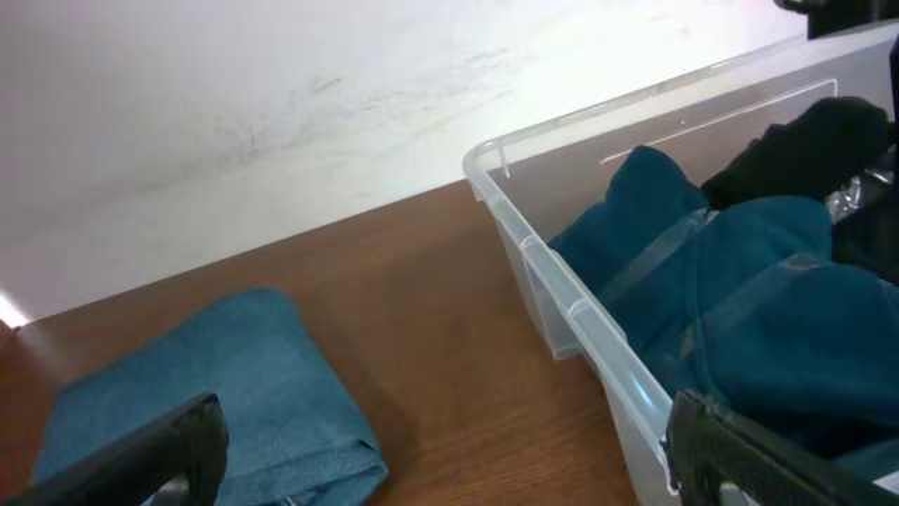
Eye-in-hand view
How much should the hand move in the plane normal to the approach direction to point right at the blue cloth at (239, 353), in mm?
left by 154 mm, down by 139 mm
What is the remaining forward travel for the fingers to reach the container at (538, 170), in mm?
243 mm
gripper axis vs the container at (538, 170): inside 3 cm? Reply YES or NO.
NO
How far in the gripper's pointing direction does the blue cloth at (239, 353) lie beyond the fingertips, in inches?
7.6 in
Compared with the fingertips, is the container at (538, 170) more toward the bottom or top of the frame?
top
